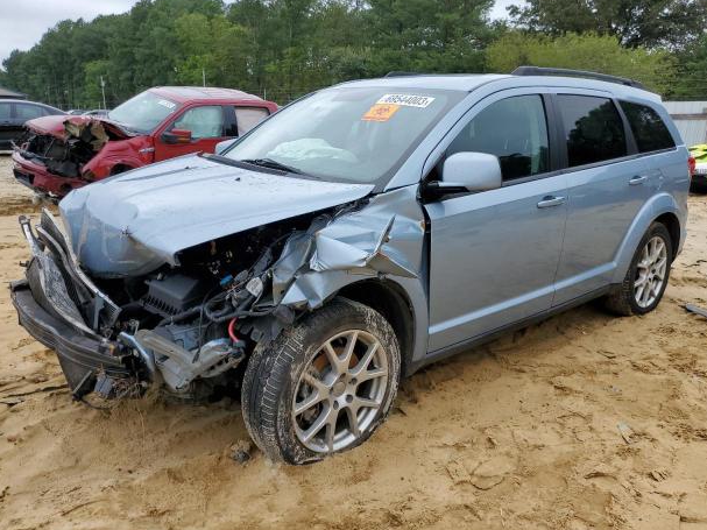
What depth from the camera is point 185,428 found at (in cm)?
314

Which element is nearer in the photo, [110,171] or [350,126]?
[350,126]

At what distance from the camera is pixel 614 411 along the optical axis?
3.48 m

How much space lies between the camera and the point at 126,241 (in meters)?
2.71

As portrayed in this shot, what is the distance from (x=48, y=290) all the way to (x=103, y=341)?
0.40 metres

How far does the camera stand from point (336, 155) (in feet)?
11.0

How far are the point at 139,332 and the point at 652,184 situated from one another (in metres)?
3.76

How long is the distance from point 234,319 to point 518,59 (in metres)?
40.0

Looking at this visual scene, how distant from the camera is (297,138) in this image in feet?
12.2

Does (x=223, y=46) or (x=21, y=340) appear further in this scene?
(x=223, y=46)

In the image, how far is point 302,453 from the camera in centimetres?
276

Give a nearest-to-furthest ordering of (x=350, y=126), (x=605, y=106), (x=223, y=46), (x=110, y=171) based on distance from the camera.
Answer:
(x=350, y=126)
(x=605, y=106)
(x=110, y=171)
(x=223, y=46)

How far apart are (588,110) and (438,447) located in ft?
8.11

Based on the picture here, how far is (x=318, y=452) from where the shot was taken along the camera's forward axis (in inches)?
111

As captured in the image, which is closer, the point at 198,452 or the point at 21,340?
the point at 198,452

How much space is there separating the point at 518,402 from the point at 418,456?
86 centimetres

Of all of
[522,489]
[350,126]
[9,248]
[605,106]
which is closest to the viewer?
[522,489]

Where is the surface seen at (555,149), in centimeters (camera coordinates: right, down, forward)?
(122, -70, 378)

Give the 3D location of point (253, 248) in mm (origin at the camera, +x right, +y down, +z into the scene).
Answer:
(-462, -75, 2873)

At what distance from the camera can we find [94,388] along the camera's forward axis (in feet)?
9.23

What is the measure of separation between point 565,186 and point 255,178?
1.87m

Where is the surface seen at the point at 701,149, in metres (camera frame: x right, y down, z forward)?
(7.13, -2.36, 12.77)

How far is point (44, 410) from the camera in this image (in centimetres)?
329
